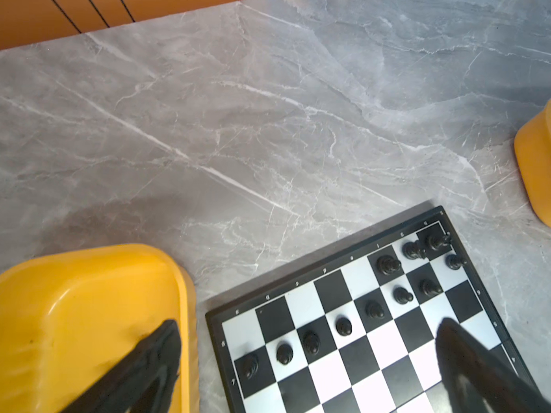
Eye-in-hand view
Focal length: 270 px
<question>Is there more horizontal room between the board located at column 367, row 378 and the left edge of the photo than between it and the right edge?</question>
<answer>Yes.</answer>
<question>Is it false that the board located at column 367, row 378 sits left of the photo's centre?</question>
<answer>Yes.</answer>
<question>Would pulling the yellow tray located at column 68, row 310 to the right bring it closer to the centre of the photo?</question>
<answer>Yes.</answer>
